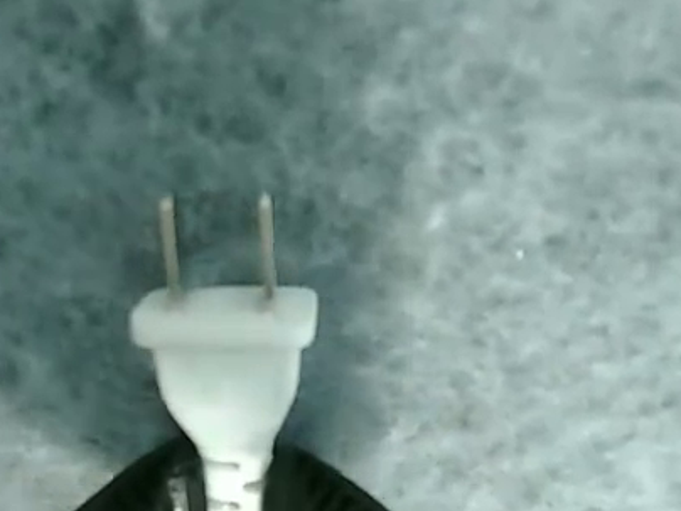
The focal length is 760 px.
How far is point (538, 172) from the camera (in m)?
0.10
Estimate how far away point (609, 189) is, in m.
0.10
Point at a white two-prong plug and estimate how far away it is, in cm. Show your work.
Position in the image: (225, 344)
Edges: (134, 339), (297, 382)
Apparent size = √((297 − 134)² + (382 − 339)²) = 169 px
Actual size ≈ 2.3 cm
Depth = focal length × actual size / apparent size = 760 × 2.3 / 169 = 10.3 cm
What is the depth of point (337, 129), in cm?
9.7
